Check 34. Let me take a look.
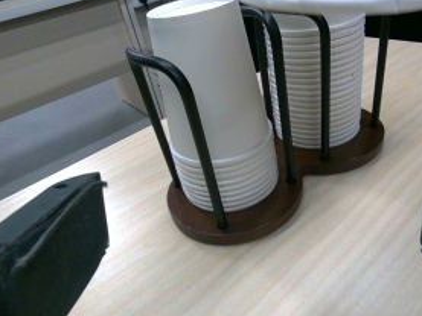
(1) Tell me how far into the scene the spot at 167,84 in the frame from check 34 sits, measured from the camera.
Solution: It's about 19.7 cm away.
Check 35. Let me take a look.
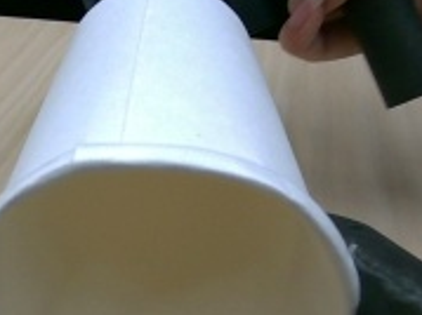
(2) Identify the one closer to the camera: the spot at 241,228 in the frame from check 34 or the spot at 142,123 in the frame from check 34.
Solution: The spot at 241,228 in the frame from check 34 is closer.
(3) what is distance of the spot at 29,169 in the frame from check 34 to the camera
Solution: Roughly 170.7 cm from the viewpoint.
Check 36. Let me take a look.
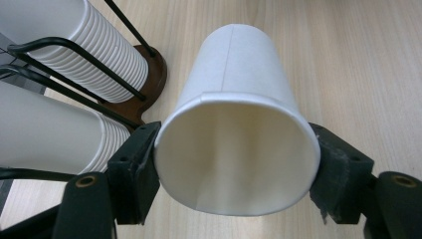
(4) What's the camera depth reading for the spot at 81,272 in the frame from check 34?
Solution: Roughly 7.9 cm.
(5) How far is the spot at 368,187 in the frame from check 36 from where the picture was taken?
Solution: It's about 6.6 cm away.
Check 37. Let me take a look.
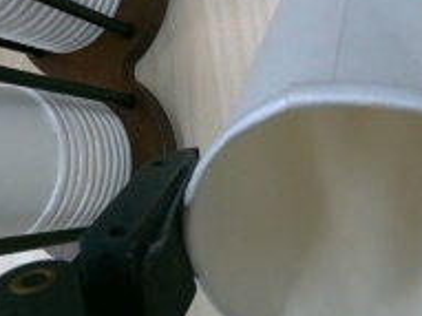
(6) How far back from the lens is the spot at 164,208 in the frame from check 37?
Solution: It's about 8.1 cm away.
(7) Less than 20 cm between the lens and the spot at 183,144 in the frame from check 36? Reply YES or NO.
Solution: YES
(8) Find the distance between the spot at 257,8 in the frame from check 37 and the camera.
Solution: The depth is 23.8 cm.
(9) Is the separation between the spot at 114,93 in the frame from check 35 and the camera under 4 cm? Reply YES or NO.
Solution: NO
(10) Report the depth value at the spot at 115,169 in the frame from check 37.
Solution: The spot at 115,169 in the frame from check 37 sits about 24.8 cm away.
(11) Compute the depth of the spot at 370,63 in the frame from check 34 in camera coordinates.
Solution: Somewhere near 42.0 cm.
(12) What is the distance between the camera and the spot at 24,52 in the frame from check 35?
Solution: 40.8 cm.
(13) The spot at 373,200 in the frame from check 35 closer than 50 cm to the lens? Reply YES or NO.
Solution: YES
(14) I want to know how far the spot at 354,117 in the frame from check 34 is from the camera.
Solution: The depth is 26.3 cm.
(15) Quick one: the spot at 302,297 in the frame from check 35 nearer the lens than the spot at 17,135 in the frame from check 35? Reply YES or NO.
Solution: YES
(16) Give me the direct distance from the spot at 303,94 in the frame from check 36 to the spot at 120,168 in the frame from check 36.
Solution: That's roughly 19.6 cm.
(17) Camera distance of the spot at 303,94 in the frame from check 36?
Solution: The depth is 21.6 cm.
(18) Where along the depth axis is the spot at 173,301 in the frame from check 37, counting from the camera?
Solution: Roughly 8.2 cm.
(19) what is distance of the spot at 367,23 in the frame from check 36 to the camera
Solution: Looks like 22.2 cm.
